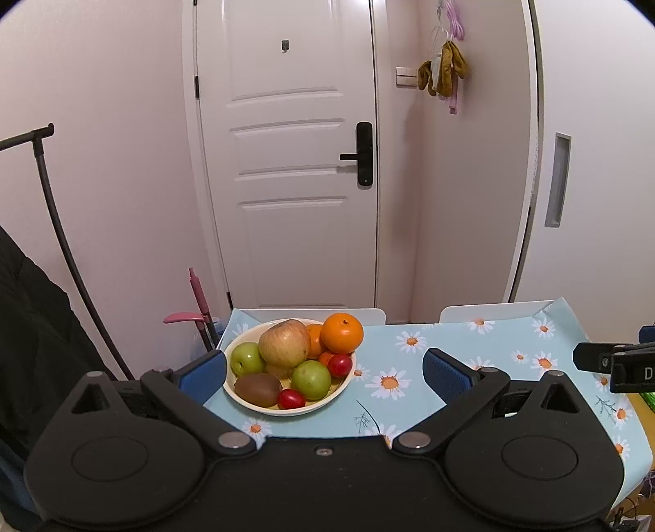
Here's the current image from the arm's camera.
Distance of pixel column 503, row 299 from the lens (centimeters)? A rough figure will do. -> In camera coordinates, pixel column 503, row 299 has a depth of 59 cm.
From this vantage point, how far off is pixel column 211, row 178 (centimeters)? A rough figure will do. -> Measured from the camera, pixel column 211, row 178 is 125 cm away.
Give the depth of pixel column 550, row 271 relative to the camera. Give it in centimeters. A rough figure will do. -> The camera's distance to pixel column 550, row 271 comes out to 55 cm.
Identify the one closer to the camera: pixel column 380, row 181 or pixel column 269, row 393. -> Checking pixel column 380, row 181 against pixel column 269, row 393, the one with less depth is pixel column 269, row 393.
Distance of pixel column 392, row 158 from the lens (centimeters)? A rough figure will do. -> The scene depth at pixel column 392, row 158 is 118 cm.
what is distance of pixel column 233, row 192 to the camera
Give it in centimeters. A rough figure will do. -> The z-distance from the camera to pixel column 233, row 192 is 128 cm.
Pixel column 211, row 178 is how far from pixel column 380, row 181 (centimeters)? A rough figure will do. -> Between pixel column 380, row 181 and pixel column 211, row 178, the distance is 75 cm.
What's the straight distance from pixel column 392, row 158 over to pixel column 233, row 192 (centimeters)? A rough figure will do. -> Pixel column 392, row 158 and pixel column 233, row 192 are 70 cm apart.
